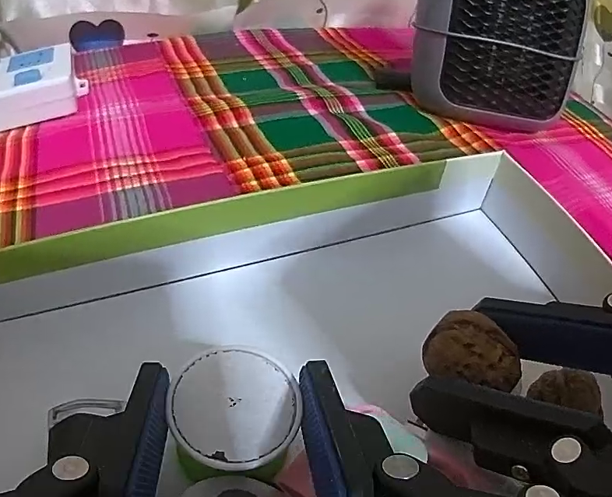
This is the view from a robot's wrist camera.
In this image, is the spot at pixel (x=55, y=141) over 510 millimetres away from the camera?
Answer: No
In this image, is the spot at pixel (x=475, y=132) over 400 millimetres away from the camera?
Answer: No
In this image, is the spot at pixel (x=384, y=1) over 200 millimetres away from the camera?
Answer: Yes
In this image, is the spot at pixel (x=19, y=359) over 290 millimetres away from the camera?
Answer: No
